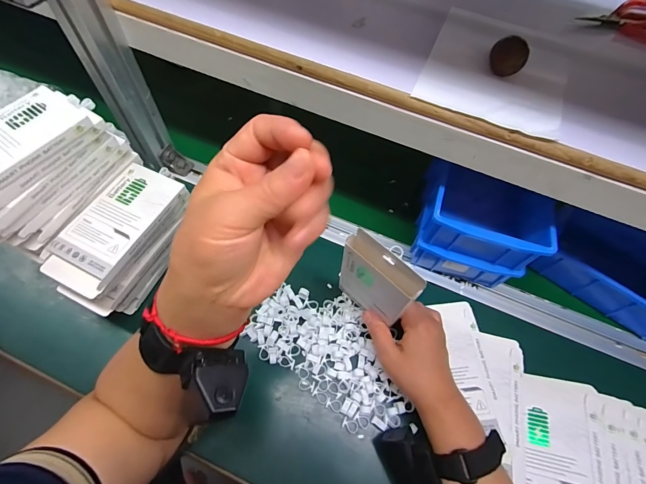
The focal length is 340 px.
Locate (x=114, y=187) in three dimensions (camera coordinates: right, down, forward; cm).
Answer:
(-23.9, -6.3, 39.3)

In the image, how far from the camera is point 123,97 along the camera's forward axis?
412 mm

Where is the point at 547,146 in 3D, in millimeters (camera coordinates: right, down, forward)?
(192, -82, 294)

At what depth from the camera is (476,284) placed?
48.1cm

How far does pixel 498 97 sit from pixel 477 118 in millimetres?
41

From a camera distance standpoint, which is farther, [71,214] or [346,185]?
[346,185]

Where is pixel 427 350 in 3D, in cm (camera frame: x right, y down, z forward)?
(10.8, 11.2, 35.3)

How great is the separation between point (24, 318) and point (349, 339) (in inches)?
15.40

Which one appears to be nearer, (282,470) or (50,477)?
(50,477)

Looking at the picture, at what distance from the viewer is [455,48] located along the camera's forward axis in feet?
1.140

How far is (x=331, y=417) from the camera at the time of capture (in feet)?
1.247

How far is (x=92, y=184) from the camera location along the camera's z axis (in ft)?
1.251

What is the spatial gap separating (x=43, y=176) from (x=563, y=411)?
23.45 inches

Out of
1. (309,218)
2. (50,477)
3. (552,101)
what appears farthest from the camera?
(552,101)

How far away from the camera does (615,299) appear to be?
437mm

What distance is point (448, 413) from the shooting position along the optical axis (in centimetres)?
33.1

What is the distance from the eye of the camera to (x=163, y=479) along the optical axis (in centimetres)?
47.1

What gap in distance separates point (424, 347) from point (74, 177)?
404 mm

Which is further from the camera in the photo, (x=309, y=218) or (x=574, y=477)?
(x=574, y=477)

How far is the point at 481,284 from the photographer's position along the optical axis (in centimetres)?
47.1

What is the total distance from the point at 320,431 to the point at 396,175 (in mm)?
367

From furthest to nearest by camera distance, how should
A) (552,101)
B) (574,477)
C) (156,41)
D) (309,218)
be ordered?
(156,41) → (574,477) → (552,101) → (309,218)

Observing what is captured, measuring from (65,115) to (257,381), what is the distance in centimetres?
34.1
